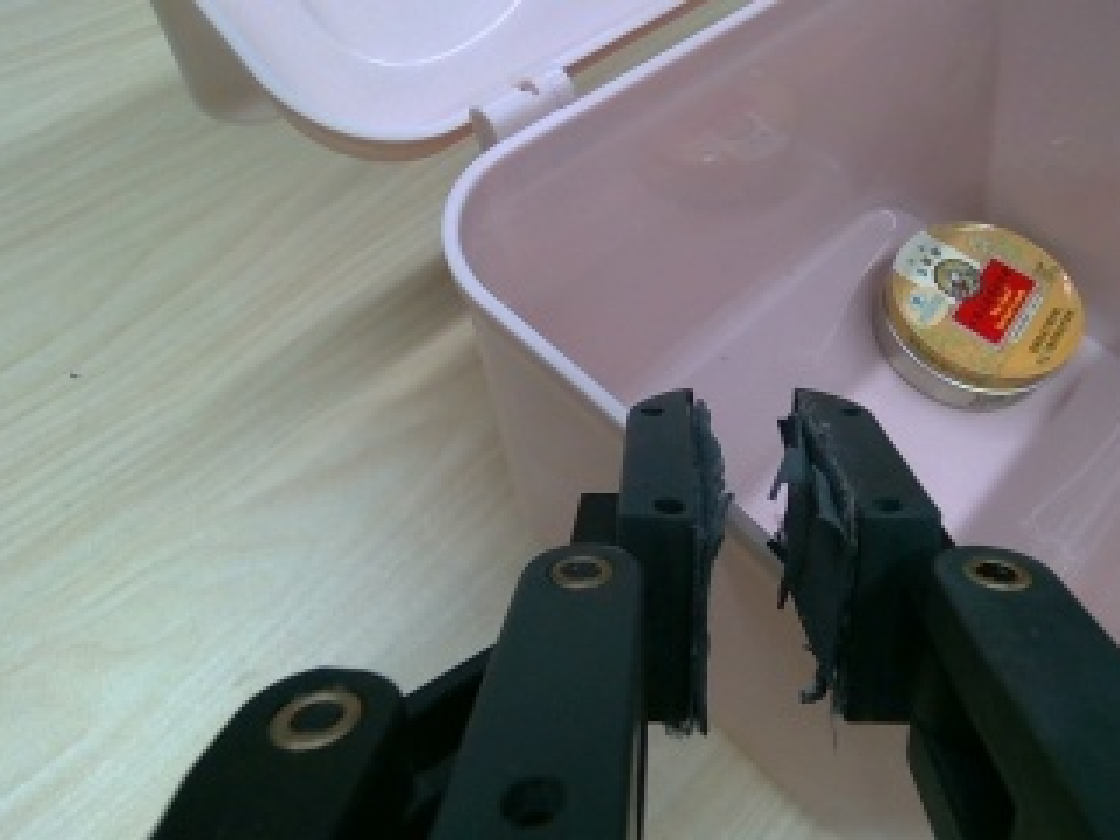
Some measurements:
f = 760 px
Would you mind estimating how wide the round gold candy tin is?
66 mm
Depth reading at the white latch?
146 mm
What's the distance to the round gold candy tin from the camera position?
262 mm
